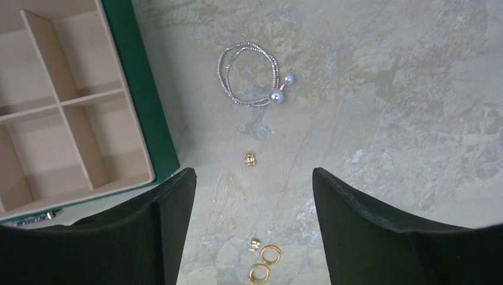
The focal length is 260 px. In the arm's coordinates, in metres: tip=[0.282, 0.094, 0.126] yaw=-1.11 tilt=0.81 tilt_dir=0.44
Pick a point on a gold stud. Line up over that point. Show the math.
Gold stud: at (248, 157)
Spot straight below the gripper: (252, 151)
Offset right in the picture ≈ -0.004 m
Offset up in the picture ≈ -0.007 m
Picture right, in the arm's axes = (cos(yaw), sin(yaw)) = (cos(-1.11), sin(-1.11)) = (0.445, -0.896)
Picture up, in the arm's axes = (-sin(yaw), cos(yaw)) = (0.896, 0.445)
Move = offset right × picture right + offset up × picture up = -0.004 × (0.445, -0.896) + (-0.007) × (0.896, 0.445) = (-0.008, 0.000) m
New position = tip + move = (0.282, 0.094) + (-0.008, 0.000) = (0.274, 0.094) m
Length of the move = √((-0.008)² + 0.000²) = 0.008 m
Already lined up (within 0.02 m)? 0.008 < 0.02, so yes
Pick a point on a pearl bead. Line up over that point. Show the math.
Pearl bead: at (276, 94)
Spot straight below the gripper: (252, 151)
Offset right in the picture ≈ 0.024 m
Offset up in the picture ≈ 0.057 m
Picture right, in the arm's axes = (cos(yaw), sin(yaw)) = (cos(-1.11), sin(-1.11)) = (0.445, -0.896)
Picture up, in the arm's axes = (-sin(yaw), cos(yaw)) = (0.896, 0.445)
Move = offset right × picture right + offset up × picture up = 0.024 × (0.445, -0.896) + 0.057 × (0.896, 0.445) = (0.062, 0.004) m
New position = tip + move = (0.282, 0.094) + (0.062, 0.004) = (0.344, 0.098) m
Length of the move = √(0.062² + 0.004²) = 0.062 m
Already lined up (within 0.02 m)? 0.062 ≥ 0.02, so no
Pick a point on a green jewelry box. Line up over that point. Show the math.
Green jewelry box: at (88, 149)
Spot straight below the gripper: (252, 151)
Offset right in the picture ≈ -0.155 m
Offset up in the picture ≈ 0.005 m
Picture right, in the arm's axes = (cos(yaw), sin(yaw)) = (cos(-1.11), sin(-1.11)) = (0.445, -0.896)
Picture up, in the arm's axes = (-sin(yaw), cos(yaw)) = (0.896, 0.445)
Move = offset right × picture right + offset up × picture up = -0.155 × (0.445, -0.896) + 0.005 × (0.896, 0.445) = (-0.064, 0.141) m
New position = tip + move = (0.282, 0.094) + (-0.064, 0.141) = (0.218, 0.235) m
Length of the move = √((-0.064)² + 0.141²) = 0.155 m
Already lined up (within 0.02 m)? 0.155 ≥ 0.02, so no
